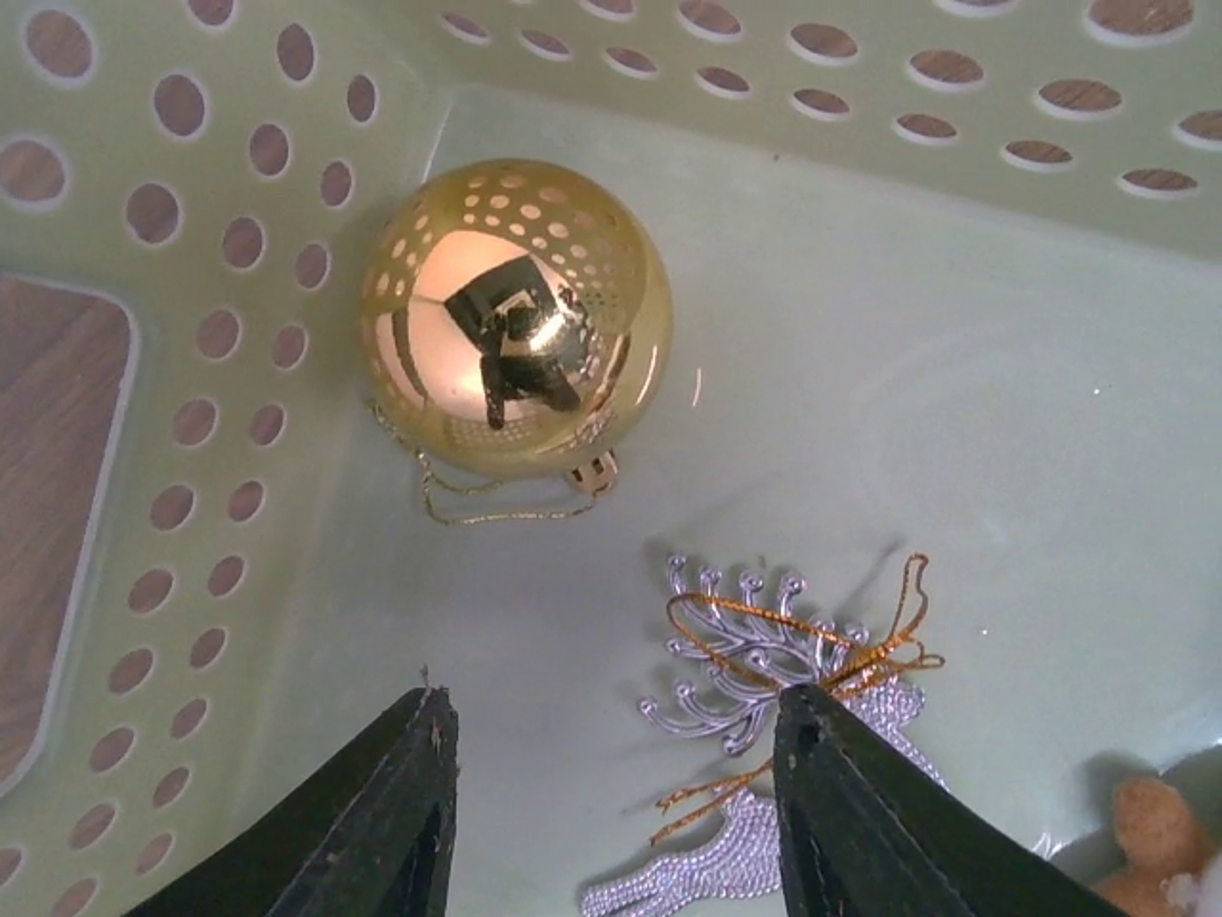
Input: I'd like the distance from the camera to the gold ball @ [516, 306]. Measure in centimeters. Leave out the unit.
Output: 10.0
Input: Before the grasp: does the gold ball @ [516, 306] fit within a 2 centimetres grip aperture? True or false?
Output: False
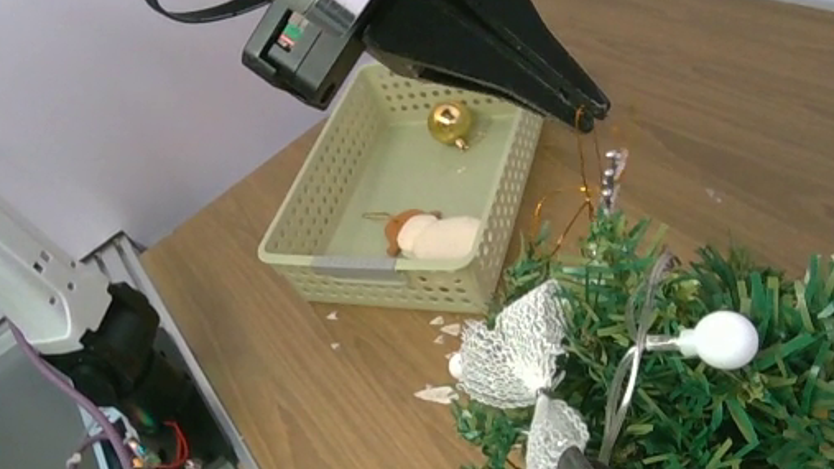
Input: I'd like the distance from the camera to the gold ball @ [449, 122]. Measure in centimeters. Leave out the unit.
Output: 68.4
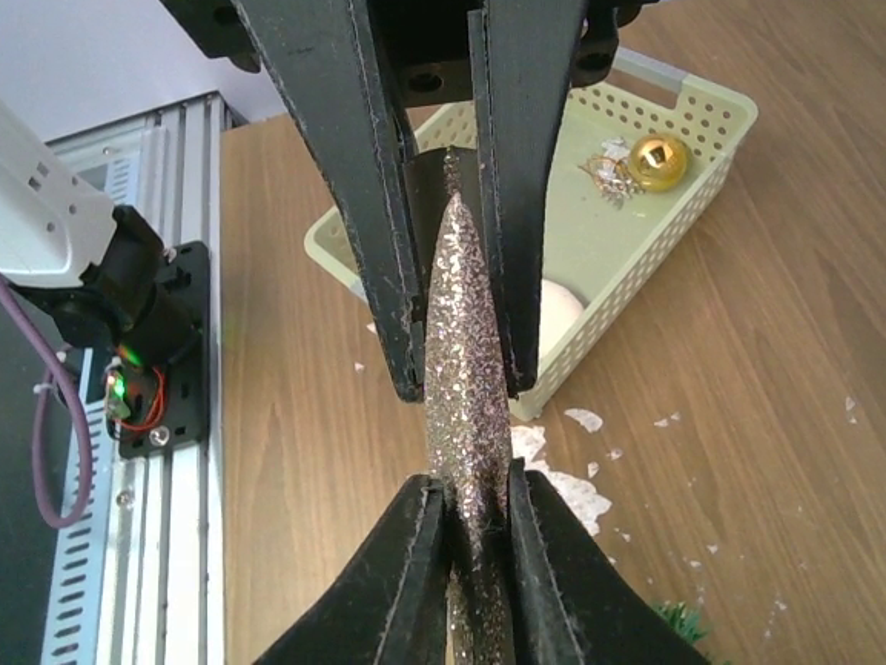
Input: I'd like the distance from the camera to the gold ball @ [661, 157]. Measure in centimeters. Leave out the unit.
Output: 48.3
